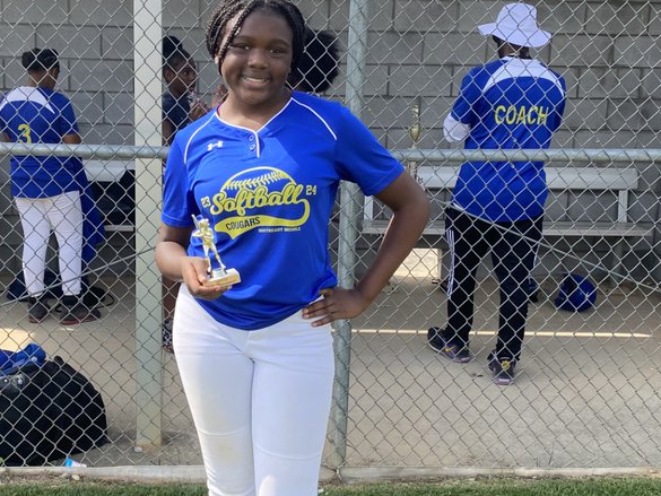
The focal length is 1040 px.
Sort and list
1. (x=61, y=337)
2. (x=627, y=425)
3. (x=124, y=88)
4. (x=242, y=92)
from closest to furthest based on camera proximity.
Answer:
(x=242, y=92)
(x=627, y=425)
(x=61, y=337)
(x=124, y=88)

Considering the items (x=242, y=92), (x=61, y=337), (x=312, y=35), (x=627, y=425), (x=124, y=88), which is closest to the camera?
(x=242, y=92)

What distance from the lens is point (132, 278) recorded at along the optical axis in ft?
24.3

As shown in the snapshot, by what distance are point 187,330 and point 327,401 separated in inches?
15.7

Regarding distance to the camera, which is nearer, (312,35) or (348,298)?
(348,298)

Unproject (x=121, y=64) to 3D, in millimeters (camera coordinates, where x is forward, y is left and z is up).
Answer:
(7215, 1471, 1287)

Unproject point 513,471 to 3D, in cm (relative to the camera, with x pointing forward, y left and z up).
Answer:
(417, -72, -89)

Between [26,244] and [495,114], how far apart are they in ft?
9.94

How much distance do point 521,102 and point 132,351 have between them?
252 cm

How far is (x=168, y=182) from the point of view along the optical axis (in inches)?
102

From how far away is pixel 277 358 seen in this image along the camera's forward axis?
248 centimetres

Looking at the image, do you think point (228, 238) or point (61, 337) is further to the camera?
point (61, 337)

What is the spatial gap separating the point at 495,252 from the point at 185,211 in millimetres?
3329

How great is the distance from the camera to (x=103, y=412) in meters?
4.41

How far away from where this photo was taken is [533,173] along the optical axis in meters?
5.37

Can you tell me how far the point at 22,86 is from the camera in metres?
6.71

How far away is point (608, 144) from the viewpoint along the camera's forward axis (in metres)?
7.85

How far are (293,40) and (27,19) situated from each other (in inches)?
203

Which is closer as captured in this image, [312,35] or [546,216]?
[312,35]

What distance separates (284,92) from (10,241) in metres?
5.35

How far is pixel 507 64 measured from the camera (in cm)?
531

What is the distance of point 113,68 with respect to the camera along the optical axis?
722cm

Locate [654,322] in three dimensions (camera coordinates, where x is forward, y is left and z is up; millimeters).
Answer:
(6891, -2096, -487)
